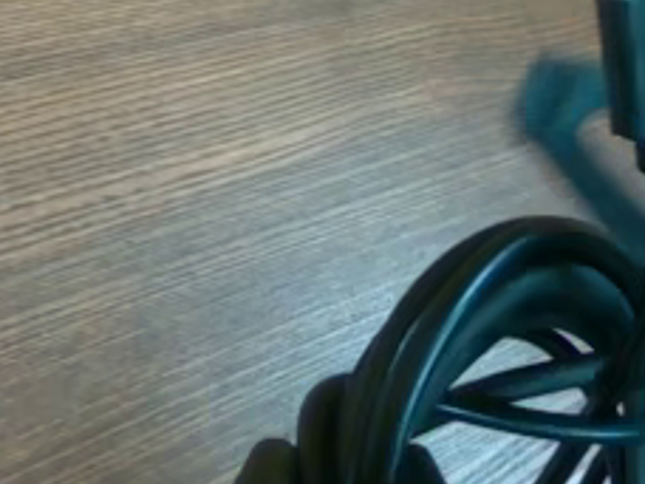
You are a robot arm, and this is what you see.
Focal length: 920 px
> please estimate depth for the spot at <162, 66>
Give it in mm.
305
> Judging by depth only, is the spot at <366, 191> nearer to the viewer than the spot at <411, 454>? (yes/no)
no
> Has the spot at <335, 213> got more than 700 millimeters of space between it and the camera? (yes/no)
no
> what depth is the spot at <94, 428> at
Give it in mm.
261
